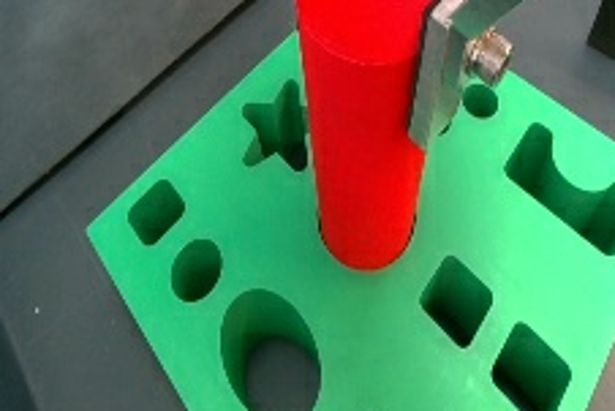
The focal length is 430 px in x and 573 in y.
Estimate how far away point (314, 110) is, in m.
0.149
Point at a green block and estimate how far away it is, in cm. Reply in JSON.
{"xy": [477, 357], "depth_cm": 19.1}
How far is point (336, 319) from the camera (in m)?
0.205
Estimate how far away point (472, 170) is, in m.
0.239
